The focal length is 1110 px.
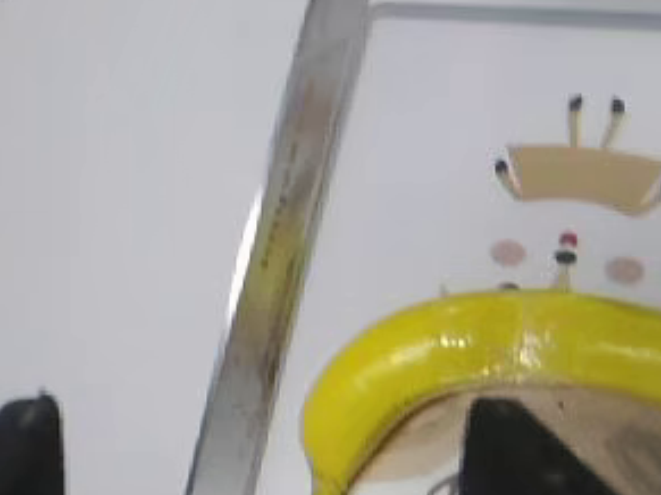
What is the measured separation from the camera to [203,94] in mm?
520

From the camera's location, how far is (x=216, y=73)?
0.521 meters

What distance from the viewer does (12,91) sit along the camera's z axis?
0.563 metres

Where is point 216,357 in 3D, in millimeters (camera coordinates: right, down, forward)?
(-49, 47, 479)

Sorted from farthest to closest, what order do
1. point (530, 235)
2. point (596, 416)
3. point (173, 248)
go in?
point (173, 248), point (530, 235), point (596, 416)

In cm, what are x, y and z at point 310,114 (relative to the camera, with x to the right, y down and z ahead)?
(-0.9, -6.0, 49.7)

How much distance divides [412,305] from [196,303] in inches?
4.32

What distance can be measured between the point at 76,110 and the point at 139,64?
40mm

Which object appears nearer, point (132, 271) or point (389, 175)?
point (389, 175)

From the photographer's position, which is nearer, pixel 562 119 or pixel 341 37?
pixel 562 119

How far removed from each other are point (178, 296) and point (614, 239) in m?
0.187

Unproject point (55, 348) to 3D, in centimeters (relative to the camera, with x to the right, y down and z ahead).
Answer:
(-12.7, 4.7, 51.0)

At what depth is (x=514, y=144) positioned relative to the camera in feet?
1.510

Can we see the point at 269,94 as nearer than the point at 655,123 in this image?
No

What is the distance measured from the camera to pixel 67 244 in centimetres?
52.4

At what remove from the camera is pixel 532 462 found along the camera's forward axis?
10.5 centimetres

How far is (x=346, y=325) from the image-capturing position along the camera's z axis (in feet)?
1.515

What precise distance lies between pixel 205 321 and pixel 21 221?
0.118 metres

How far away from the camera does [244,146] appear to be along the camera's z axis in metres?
0.504

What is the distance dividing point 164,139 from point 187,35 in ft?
0.179

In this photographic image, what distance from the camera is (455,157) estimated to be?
1.533ft

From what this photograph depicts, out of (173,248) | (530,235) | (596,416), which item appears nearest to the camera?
(596,416)

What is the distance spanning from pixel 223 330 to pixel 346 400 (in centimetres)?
8.4
